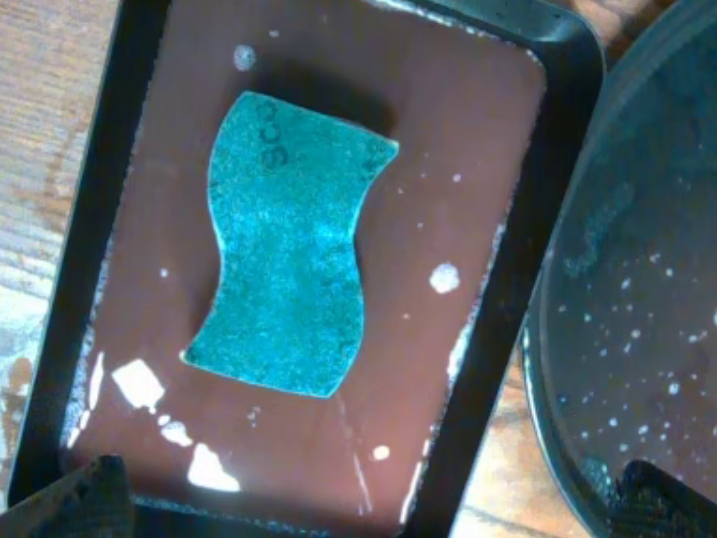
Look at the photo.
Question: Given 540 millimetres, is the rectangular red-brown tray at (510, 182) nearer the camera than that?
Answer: yep

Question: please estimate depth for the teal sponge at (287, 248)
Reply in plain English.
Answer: The photo places the teal sponge at (287, 248) at a depth of 252 millimetres.

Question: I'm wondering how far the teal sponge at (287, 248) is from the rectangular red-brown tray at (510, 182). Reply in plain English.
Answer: From the rectangular red-brown tray at (510, 182) to the teal sponge at (287, 248) it is 112 millimetres.

